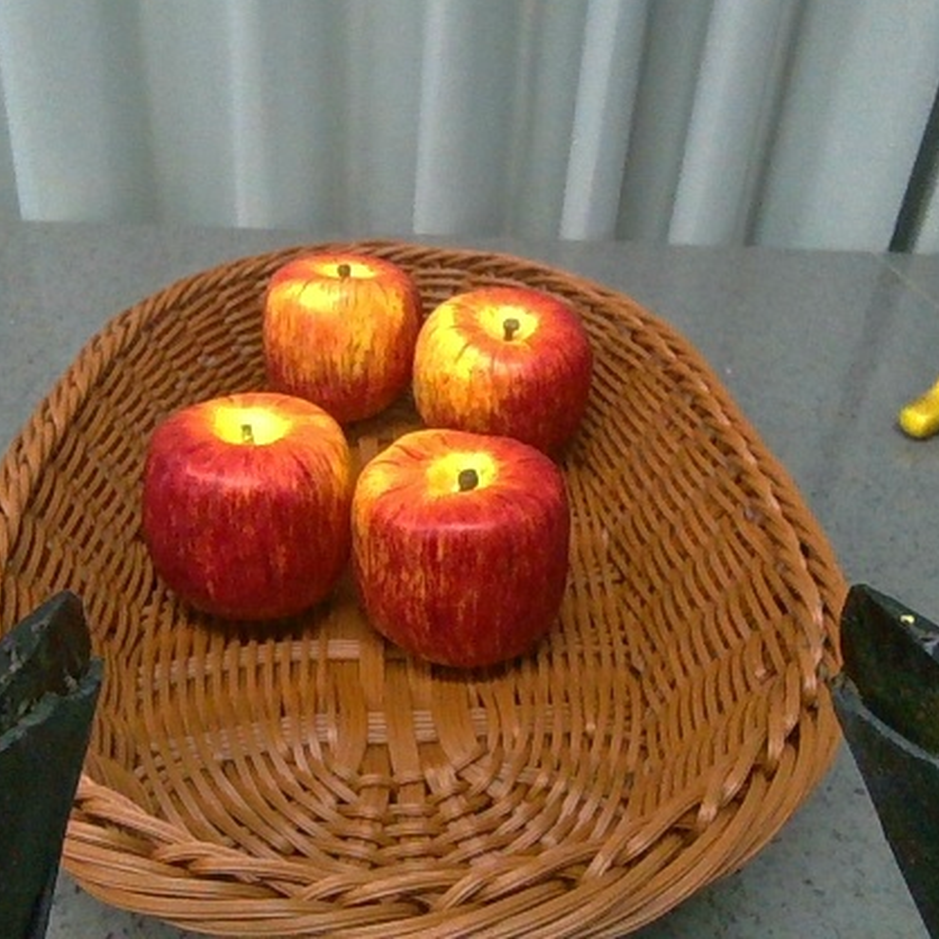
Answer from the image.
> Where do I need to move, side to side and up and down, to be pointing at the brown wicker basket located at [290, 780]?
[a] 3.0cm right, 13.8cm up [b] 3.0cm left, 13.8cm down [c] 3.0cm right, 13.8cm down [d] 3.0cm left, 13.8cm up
b
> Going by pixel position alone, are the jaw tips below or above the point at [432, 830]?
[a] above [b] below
a
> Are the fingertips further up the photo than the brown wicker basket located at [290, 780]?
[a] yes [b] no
a
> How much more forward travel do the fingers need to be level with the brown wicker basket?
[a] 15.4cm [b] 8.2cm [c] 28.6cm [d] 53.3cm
b
